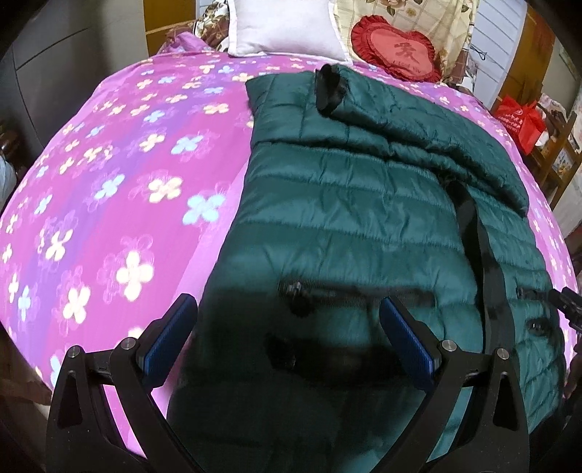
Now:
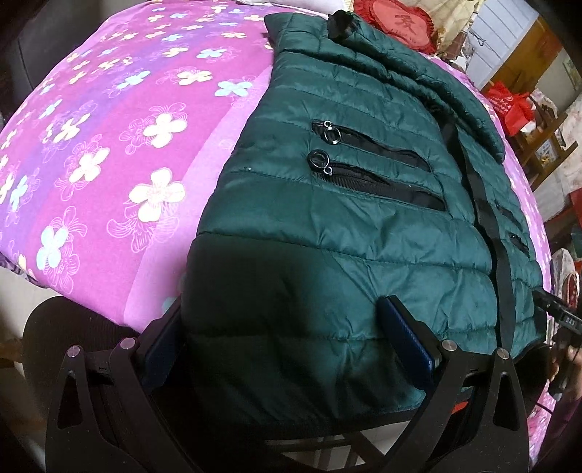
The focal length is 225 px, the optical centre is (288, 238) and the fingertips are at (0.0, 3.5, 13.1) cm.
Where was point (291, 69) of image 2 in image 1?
[264, 178]
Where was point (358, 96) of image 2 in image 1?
[348, 206]
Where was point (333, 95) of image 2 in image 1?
[315, 217]
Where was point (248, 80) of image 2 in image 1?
[221, 192]
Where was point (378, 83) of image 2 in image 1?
[378, 167]
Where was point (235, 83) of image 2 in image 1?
[206, 199]
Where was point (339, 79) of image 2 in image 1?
[327, 179]
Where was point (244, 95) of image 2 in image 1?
[214, 220]
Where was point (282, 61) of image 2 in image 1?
[256, 162]
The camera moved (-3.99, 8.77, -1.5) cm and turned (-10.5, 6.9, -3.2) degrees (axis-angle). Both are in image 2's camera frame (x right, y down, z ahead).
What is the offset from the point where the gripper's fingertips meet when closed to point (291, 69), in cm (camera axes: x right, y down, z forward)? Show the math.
In image 1: (264, 178)
Lens distortion: too large to triangulate
Depth ≈ 17.7 cm
Right of the camera ≈ 0.4 cm
Down from the camera ≈ -16.8 cm
From the fingertips = (right, down, depth) - fingertips = (0.4, -16.8, 17.7) - (0.0, 3.5, 13.1) = (0.4, -20.3, 4.6) cm
Would the fingertips close on that exact spot? no
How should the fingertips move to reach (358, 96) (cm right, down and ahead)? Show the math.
In image 1: (348, 206)
Lens distortion: too large to triangulate
Depth ≈ 18.1 cm
Right of the camera ≈ 6.9 cm
Down from the camera ≈ -13.9 cm
From the fingertips = (right, down, depth) - fingertips = (6.9, -13.9, 18.1) - (0.0, 3.5, 13.1) = (6.9, -17.4, 5.0) cm
Would the fingertips close on that exact spot? no
